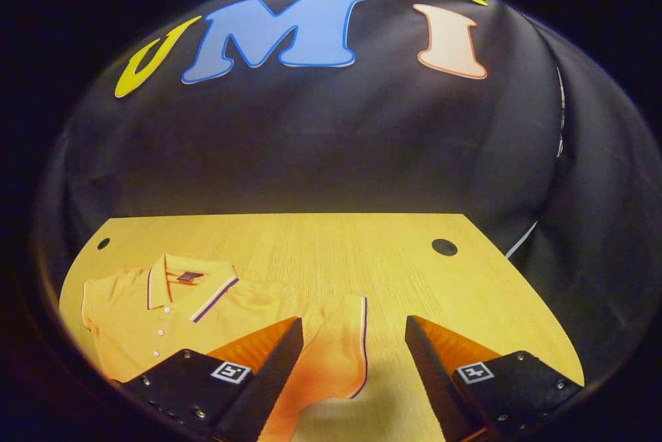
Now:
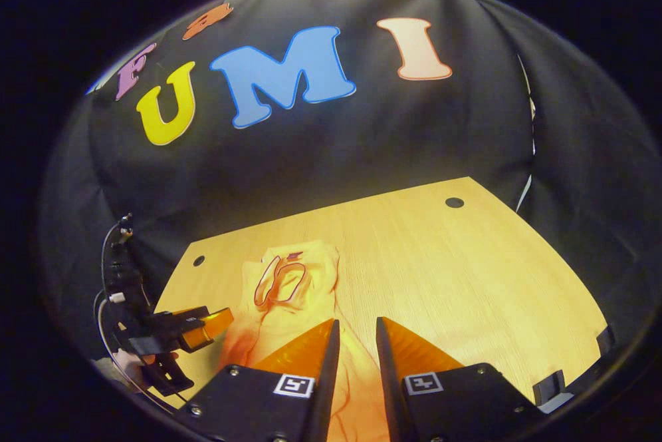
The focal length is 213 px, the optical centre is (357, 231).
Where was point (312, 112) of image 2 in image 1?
[283, 77]
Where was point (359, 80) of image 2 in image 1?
[362, 52]
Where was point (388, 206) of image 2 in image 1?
[344, 232]
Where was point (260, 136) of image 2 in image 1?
[207, 97]
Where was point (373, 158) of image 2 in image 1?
[343, 158]
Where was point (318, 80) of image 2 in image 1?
[309, 41]
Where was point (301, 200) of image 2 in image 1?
[230, 196]
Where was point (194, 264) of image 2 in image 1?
[98, 247]
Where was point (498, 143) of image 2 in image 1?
[510, 179]
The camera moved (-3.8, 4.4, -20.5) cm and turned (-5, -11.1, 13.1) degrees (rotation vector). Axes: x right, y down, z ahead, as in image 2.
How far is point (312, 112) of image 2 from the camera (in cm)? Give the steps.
Match in image 1: (283, 77)
Lens distortion: too large to triangulate
Depth by eye ≈ 49.2 cm
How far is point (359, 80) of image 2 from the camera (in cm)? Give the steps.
Match in image 1: (362, 52)
Lens distortion: too large to triangulate
Depth by eye ≈ 44.6 cm
